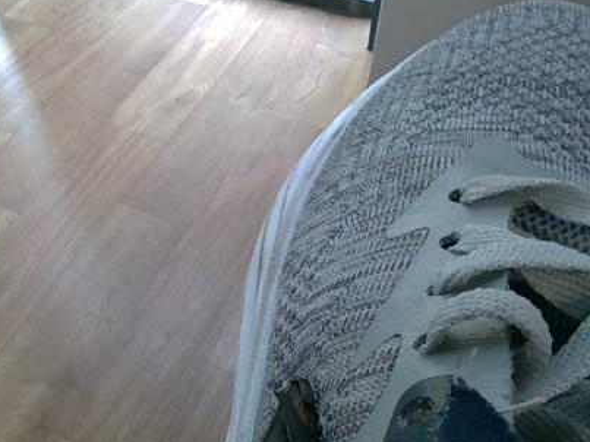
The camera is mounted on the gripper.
- From where this photo was taken, how far away is the grey knit sneaker near (x=439, y=248)?
(A) 15 cm
(B) 24 cm
(C) 10 cm
- C
- What's the depth of pixel (x=311, y=35) in this frame?
(A) 197 cm
(B) 359 cm
(C) 654 cm
(D) 108 cm
- D
- From pixel (x=478, y=126), how far is pixel (x=312, y=28)?
(A) 103 cm
(B) 189 cm
- A
- Is pixel (x=478, y=126) nearer the camera than pixel (x=312, y=28) is?
(A) Yes
(B) No
- A
- Which is the more faraway one, pixel (x=34, y=148) or pixel (x=59, y=32)?
(A) pixel (x=34, y=148)
(B) pixel (x=59, y=32)
- B
- Give me the range from the camera to pixel (x=325, y=357).
(A) 9 cm
(B) 52 cm
(C) 17 cm
(D) 29 cm
- A
- Estimate the distance between the camera and pixel (x=551, y=312).
(A) 6 cm
(B) 9 cm
- B
- Any idea how far the grey knit sneaker near (x=439, y=248) is from pixel (x=59, y=32)?
(A) 110 cm
(B) 228 cm
(C) 473 cm
- A
